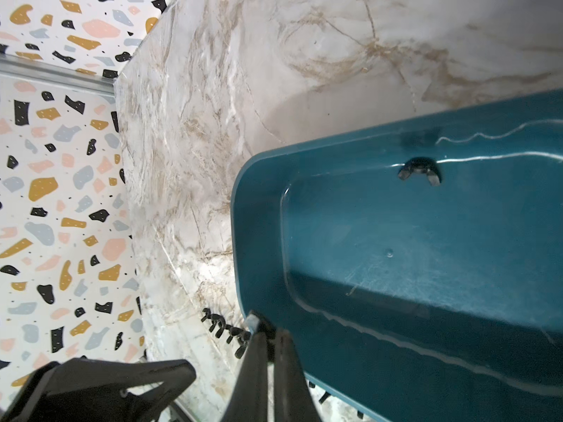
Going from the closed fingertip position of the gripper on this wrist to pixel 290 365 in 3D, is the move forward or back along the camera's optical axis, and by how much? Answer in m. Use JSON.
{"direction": "back", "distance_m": 0.021}

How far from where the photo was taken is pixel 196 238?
0.399m

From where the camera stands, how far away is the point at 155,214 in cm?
50.2

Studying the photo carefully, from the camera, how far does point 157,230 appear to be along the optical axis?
19.84 inches

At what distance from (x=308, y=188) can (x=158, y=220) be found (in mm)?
392

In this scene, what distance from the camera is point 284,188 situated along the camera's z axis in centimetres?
24.8

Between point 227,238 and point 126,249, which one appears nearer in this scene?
point 227,238

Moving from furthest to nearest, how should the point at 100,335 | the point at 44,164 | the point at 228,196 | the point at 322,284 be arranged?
the point at 100,335 → the point at 44,164 → the point at 228,196 → the point at 322,284

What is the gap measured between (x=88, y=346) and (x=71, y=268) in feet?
0.656

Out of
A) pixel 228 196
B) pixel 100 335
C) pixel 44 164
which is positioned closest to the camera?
pixel 228 196

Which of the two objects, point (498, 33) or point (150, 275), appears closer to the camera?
point (498, 33)

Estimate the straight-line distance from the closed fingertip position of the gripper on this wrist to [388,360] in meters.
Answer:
0.133

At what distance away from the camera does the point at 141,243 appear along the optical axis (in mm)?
579

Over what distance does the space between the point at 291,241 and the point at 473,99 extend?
0.178m

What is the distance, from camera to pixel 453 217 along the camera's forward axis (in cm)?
16.5

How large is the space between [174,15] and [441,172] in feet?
1.442

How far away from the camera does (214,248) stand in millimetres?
366

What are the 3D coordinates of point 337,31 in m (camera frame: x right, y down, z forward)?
(0.048, -0.145, 0.206)

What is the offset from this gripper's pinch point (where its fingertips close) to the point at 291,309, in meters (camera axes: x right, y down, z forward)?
(0.014, 0.046, 0.153)

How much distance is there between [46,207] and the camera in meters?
0.541

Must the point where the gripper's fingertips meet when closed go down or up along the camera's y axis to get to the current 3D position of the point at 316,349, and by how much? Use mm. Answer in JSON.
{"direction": "down", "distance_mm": 59}

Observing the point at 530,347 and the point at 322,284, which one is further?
the point at 322,284

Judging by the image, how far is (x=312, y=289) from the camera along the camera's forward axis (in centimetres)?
24.6

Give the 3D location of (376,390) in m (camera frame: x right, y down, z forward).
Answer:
(0.063, 0.112, 0.162)

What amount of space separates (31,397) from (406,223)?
25.2 cm

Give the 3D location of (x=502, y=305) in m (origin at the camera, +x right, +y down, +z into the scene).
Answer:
(0.138, 0.055, 0.155)

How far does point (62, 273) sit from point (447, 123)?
0.788 m
